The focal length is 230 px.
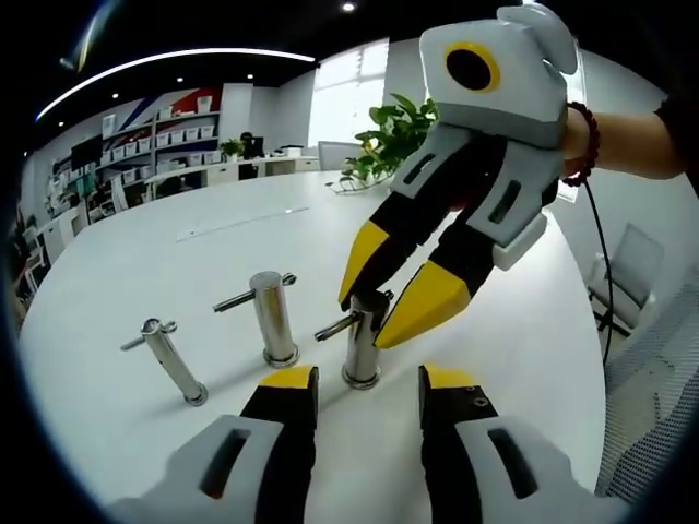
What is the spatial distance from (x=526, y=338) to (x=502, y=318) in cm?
3.7

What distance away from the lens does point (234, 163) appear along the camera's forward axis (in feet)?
7.587

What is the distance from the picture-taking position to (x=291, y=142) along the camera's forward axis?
4442 mm

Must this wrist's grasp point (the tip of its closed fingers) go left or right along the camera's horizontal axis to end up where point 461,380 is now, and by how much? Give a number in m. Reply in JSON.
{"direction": "right", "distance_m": 0.040}

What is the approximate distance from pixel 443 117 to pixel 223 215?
0.468 meters

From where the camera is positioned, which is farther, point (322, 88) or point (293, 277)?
point (322, 88)

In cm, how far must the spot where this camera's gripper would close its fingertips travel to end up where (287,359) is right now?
6.3

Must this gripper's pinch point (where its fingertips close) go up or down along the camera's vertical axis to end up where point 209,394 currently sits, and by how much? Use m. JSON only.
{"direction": "down", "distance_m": 0.026}

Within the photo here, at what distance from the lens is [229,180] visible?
2.344m

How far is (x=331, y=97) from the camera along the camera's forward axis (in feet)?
10.938

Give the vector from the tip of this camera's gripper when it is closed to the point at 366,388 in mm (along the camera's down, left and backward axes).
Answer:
(21, 1, -20)

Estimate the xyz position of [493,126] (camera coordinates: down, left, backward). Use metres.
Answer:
(-0.073, -0.067, -0.090)

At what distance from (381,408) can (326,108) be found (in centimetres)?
457.5

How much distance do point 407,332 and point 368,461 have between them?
0.258ft

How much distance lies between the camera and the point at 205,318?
0.559 feet

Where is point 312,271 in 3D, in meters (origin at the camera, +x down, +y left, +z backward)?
(0.006, 0.057, -0.260)

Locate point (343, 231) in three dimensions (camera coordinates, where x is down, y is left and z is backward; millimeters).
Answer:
(-57, 33, -378)

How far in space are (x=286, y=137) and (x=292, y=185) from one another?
4.847m

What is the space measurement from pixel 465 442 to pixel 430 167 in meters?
0.126

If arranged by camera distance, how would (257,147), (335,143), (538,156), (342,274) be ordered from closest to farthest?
(538,156) < (342,274) < (335,143) < (257,147)

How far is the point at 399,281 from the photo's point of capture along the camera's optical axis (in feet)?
0.847

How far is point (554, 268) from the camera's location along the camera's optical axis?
1.138ft

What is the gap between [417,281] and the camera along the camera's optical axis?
9.8 centimetres

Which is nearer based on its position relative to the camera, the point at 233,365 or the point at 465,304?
the point at 465,304

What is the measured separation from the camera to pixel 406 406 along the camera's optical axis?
0.412 feet

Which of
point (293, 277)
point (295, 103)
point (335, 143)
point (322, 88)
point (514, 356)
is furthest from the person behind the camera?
point (295, 103)

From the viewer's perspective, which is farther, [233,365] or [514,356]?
[514,356]
